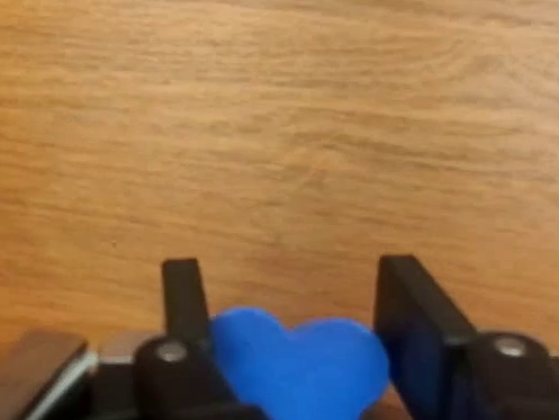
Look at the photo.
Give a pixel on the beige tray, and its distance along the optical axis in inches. I don't see any beige tray in this image.
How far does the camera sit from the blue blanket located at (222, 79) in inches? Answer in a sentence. This image doesn't seem to have a blue blanket in it.
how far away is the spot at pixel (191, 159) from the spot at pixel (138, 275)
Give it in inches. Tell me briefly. About 1.3 inches apart.
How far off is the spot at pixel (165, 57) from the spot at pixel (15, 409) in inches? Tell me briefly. Looks like 5.5 inches.
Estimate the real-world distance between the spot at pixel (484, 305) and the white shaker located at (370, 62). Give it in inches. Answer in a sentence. I don't see the white shaker anywhere in the frame.
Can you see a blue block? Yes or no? yes
